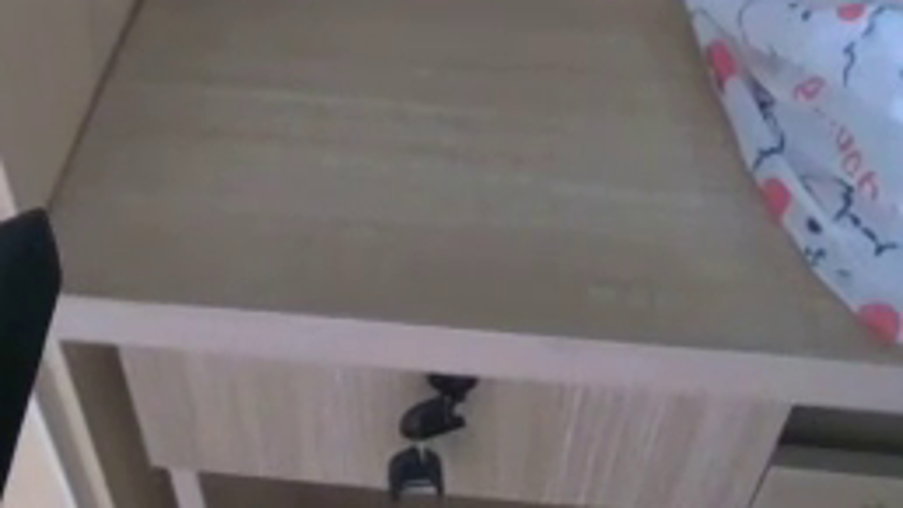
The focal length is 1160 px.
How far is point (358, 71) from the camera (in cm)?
53.9
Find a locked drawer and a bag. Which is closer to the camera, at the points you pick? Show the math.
Locked drawer: at (288, 422), depth ≈ 51.7 cm
Bag: at (869, 75), depth ≈ 41.2 cm
Comparison: 41.2 < 51.7
Answer: bag
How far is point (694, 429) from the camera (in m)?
0.496
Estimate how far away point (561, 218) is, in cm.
48.1
